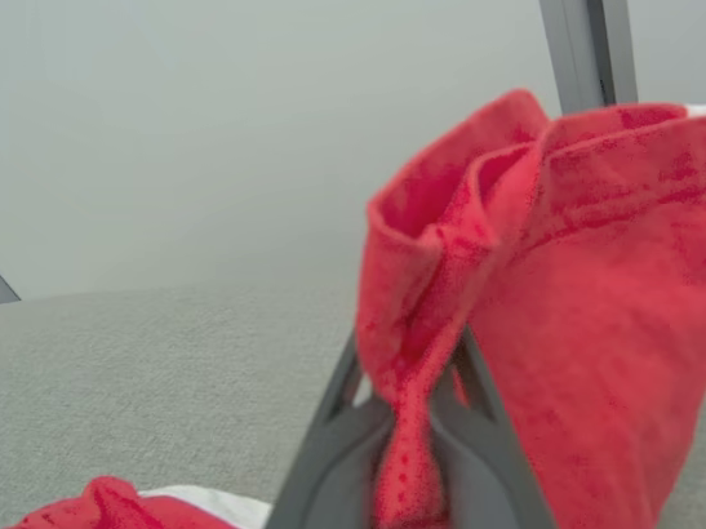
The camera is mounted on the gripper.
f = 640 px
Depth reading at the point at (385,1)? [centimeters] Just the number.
55.8
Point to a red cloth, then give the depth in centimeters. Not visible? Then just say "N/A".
(550,271), 12.9 centimetres
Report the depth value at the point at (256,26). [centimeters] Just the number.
62.5
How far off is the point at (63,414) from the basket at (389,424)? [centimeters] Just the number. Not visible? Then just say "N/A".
N/A
